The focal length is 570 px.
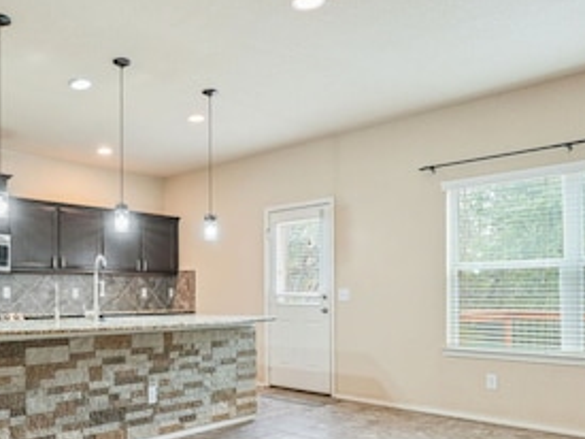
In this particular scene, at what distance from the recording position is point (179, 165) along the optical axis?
23.9 feet

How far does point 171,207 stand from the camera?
25.6 ft

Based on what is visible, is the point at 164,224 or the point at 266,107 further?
the point at 164,224

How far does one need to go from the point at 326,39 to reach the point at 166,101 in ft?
5.13

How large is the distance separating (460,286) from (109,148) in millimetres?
3829

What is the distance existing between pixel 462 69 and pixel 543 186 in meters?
1.20

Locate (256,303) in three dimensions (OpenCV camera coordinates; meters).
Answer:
(-0.46, 1.01, 6.76)

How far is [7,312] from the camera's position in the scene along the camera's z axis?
569 centimetres

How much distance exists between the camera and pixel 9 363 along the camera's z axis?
10.1 feet

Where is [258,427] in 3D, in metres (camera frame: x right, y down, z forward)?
(-0.29, 1.70, 4.54)

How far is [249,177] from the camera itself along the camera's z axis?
7018mm

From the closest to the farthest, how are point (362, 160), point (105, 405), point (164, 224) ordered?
1. point (105, 405)
2. point (362, 160)
3. point (164, 224)

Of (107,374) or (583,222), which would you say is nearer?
(107,374)

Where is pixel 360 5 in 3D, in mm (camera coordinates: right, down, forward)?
(334, -1188, 3589)

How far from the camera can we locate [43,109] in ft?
16.0

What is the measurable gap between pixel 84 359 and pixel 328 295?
124 inches

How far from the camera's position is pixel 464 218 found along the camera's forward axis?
18.0 ft

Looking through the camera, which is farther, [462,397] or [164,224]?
[164,224]

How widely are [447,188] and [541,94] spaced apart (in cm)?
97

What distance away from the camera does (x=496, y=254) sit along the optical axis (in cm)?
528

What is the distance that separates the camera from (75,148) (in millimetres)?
6142

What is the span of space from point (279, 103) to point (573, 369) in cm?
313

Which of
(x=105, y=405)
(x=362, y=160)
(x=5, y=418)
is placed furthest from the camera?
(x=362, y=160)
